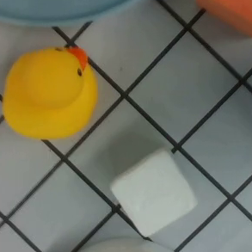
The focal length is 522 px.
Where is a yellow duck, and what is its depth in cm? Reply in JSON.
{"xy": [48, 95], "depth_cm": 25.6}
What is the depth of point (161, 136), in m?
0.286
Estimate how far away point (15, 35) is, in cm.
29.1
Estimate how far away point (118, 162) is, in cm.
28.9
